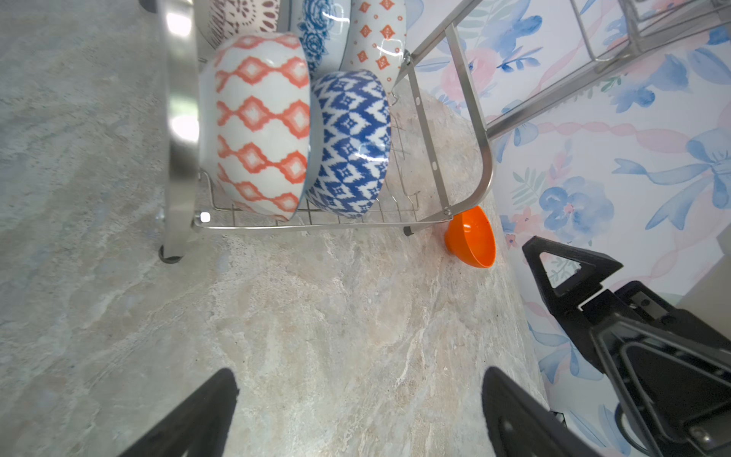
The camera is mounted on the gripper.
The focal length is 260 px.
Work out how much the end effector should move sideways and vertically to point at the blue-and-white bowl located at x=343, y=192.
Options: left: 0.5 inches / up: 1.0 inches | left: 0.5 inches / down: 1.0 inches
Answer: left: 0.5 inches / up: 1.0 inches
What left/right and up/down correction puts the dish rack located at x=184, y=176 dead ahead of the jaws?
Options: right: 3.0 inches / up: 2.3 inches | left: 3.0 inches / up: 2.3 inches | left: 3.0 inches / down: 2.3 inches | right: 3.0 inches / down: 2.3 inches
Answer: left: 3.0 inches / up: 2.3 inches
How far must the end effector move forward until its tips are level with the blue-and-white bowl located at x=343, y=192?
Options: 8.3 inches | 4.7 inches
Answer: 4.7 inches
